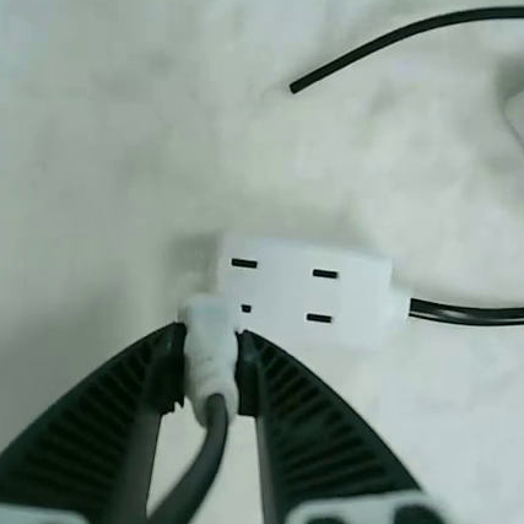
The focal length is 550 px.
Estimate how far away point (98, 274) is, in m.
0.167
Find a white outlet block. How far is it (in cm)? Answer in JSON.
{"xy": [303, 291], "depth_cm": 16.0}
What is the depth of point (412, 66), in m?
0.164
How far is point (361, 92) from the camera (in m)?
0.165
